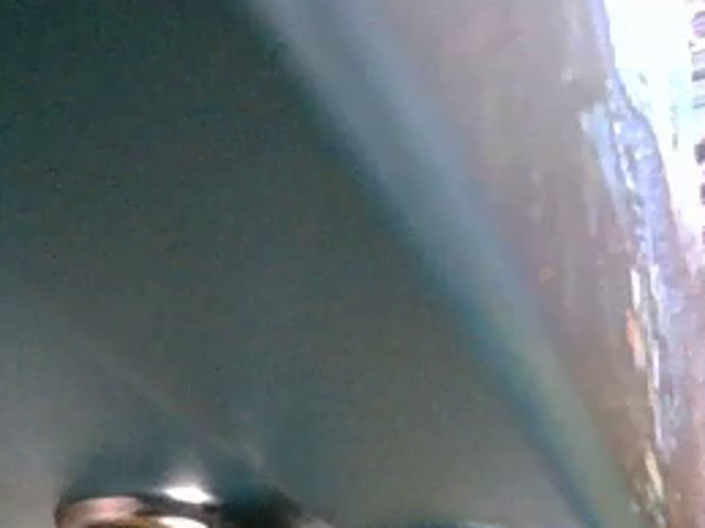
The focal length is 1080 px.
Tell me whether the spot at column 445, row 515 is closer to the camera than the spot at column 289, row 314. no
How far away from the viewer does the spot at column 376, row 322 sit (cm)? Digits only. 5.0
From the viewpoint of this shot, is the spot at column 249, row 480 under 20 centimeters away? yes
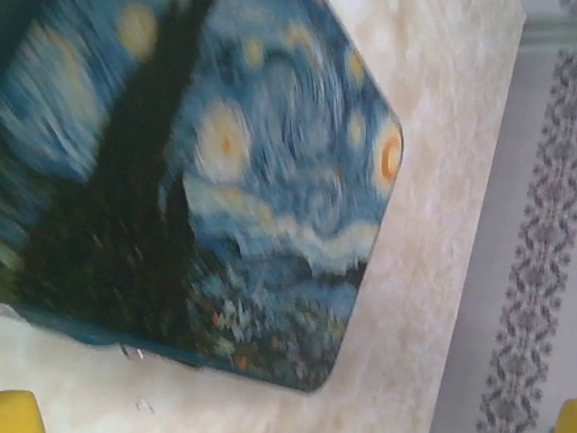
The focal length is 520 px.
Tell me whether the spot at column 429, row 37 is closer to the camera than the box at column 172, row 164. no
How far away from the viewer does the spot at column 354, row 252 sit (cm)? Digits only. 22.4
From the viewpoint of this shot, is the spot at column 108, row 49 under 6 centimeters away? no
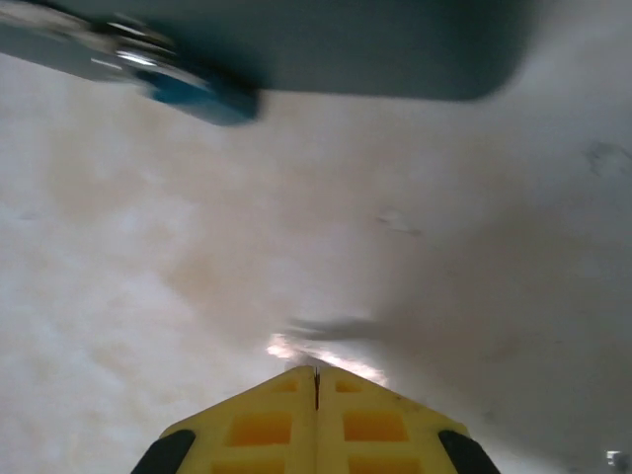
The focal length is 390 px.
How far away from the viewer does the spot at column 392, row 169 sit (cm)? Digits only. 11.0
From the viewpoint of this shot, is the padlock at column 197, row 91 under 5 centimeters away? no
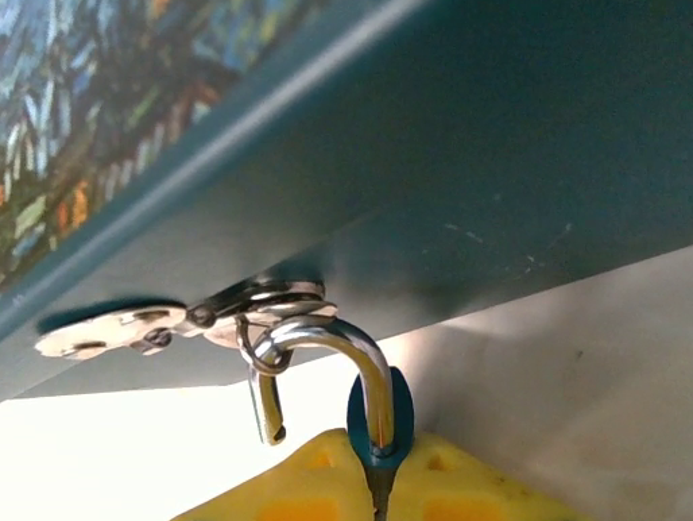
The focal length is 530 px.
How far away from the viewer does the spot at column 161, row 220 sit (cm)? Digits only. 4.7
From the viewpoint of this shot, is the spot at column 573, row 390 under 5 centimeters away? no
